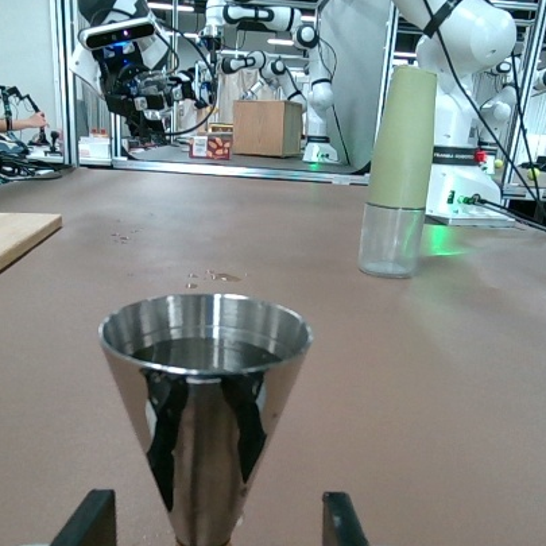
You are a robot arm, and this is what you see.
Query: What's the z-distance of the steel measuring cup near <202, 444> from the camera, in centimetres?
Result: around 10.5 centimetres
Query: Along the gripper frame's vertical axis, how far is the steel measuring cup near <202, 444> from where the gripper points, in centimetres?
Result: 4.1 centimetres up
